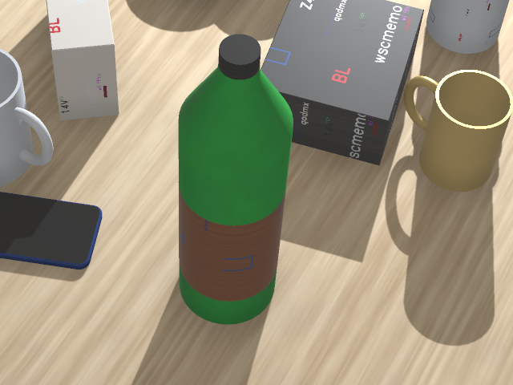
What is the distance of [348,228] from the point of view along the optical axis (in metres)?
1.142

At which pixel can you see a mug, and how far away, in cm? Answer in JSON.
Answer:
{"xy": [457, 143], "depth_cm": 111.9}

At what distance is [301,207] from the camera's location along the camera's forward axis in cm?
115.4

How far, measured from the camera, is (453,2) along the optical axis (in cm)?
123.0

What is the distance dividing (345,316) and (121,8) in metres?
0.445

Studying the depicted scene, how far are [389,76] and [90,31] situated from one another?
292 millimetres

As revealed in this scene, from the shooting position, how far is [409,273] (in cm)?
111.5

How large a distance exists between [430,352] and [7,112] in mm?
437

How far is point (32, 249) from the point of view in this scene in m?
1.100

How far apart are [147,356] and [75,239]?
0.137 meters

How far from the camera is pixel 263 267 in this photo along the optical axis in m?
1.016

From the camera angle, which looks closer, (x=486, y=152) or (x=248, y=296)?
(x=248, y=296)

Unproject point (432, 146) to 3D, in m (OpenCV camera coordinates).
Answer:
(0.169, -0.044, 1.149)

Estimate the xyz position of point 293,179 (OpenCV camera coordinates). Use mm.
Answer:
(37, -13, 1174)

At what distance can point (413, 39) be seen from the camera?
1199mm

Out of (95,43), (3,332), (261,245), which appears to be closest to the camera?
(261,245)

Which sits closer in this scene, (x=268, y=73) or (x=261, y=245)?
(x=261, y=245)

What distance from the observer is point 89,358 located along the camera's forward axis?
1045mm

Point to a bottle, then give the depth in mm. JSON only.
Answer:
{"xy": [232, 186], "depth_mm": 906}
